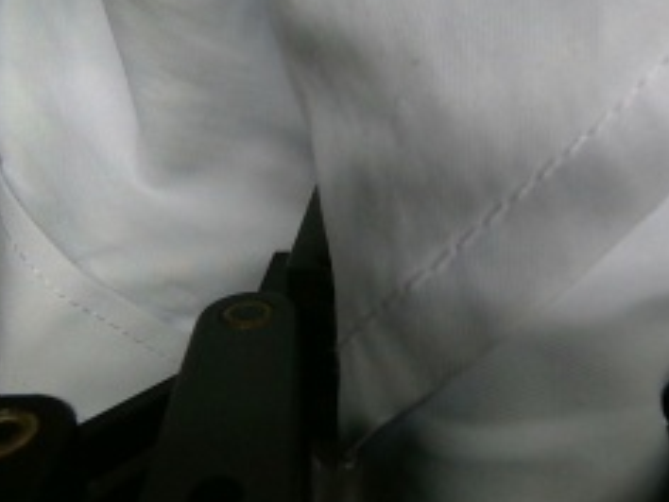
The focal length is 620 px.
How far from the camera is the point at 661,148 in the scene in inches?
2.14

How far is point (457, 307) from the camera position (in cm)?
6.3

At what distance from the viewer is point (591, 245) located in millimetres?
58

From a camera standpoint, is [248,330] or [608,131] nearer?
[608,131]

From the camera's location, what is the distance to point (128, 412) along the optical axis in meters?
0.08

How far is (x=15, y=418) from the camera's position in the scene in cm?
6.8

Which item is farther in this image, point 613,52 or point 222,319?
point 222,319

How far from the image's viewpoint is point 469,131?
0.06 m

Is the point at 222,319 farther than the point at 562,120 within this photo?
Yes

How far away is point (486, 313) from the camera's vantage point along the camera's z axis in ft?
0.20

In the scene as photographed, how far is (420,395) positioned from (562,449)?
1.6cm

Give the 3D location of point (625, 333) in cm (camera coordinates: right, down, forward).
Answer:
(3.1, 0.9, 6.2)

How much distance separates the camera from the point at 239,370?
0.07 metres

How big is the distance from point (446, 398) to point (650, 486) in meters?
0.03

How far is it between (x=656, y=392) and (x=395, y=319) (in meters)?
0.03

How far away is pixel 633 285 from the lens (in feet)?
0.20

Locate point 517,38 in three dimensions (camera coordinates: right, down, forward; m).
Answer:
(0.018, -0.021, 0.057)

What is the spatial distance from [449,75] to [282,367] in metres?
0.04

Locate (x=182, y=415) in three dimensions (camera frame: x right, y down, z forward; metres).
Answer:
(-0.015, 0.016, 0.065)
